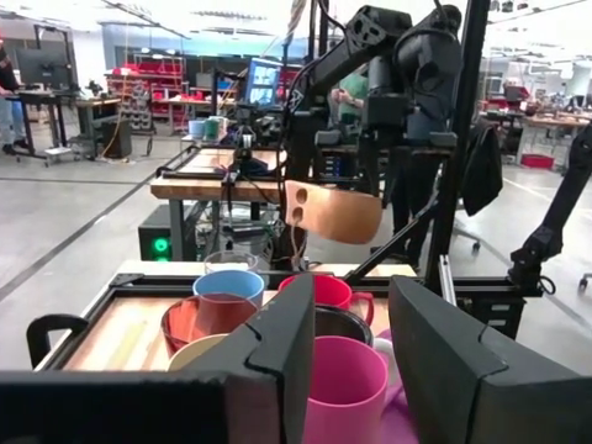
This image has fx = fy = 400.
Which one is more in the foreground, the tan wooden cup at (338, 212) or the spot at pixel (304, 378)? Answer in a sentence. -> Of the tan wooden cup at (338, 212) and the spot at pixel (304, 378), the camera is closer to the spot at pixel (304, 378).
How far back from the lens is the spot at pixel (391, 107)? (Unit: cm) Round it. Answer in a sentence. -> The camera is separated from the spot at pixel (391, 107) by 52 cm.
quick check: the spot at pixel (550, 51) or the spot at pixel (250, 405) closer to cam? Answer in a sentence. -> Depth-wise, of the spot at pixel (550, 51) and the spot at pixel (250, 405), the nearer is the spot at pixel (250, 405).
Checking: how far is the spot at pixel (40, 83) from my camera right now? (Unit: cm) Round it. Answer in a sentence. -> The spot at pixel (40, 83) lies at roughly 535 cm from the camera.
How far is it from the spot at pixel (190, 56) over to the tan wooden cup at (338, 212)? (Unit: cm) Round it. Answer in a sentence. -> The direct distance between the spot at pixel (190, 56) and the tan wooden cup at (338, 212) works out to 548 cm.
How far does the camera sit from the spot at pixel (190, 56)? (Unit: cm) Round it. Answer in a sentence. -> In this image, the depth of the spot at pixel (190, 56) is roughly 534 cm.
